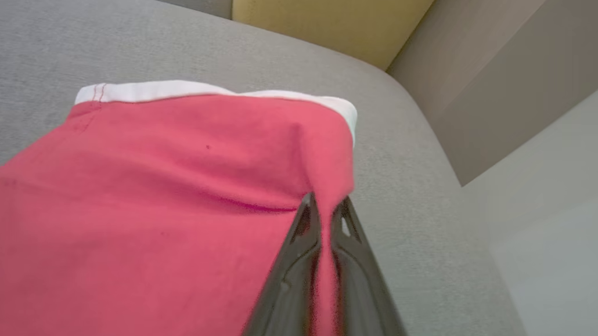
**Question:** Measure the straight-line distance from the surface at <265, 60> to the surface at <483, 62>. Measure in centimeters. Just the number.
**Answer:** 27.5

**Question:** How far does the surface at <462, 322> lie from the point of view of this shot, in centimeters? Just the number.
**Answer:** 23.4

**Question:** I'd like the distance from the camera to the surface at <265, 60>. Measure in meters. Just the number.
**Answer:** 0.346

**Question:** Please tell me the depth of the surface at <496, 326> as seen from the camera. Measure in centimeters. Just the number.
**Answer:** 24.7

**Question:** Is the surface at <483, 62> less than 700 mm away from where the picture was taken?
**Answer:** Yes

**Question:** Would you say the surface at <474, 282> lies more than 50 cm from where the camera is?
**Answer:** No

